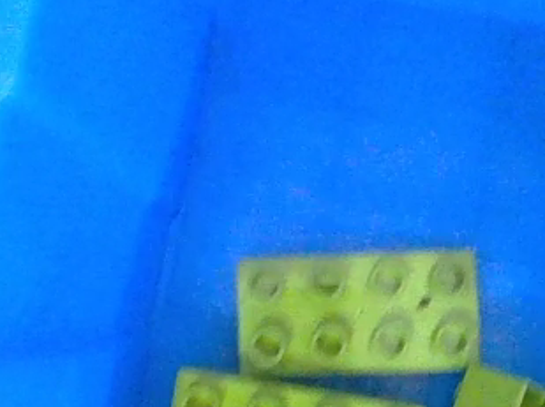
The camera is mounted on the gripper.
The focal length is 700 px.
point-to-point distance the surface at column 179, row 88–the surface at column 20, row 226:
79 mm
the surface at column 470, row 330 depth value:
182 mm
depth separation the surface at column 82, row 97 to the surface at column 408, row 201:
75 mm
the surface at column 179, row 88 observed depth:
178 mm
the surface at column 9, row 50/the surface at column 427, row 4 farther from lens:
the surface at column 427, row 4
